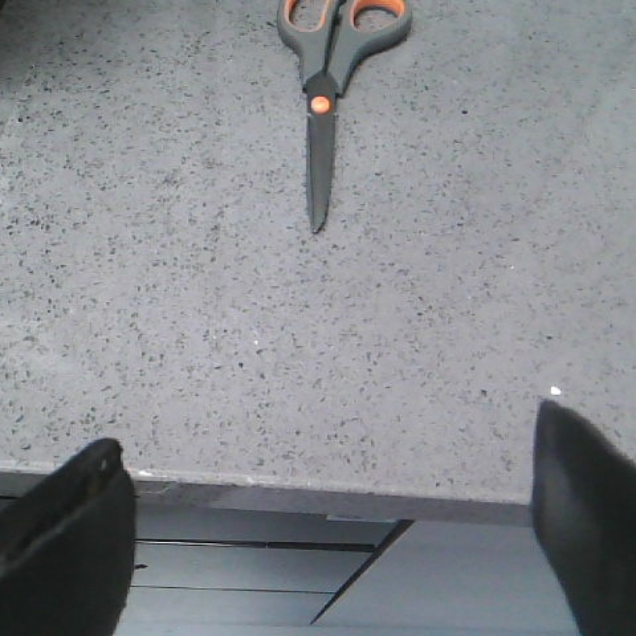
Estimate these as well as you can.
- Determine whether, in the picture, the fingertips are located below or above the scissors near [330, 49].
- In the picture, the fingertips are below the scissors near [330, 49].
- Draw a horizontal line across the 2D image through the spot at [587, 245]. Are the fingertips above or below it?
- The fingertips appear below the spot at [587, 245] in the 2D image.
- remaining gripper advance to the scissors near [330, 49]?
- Roughly 305 mm ahead of the tips.
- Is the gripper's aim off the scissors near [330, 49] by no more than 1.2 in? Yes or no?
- No.
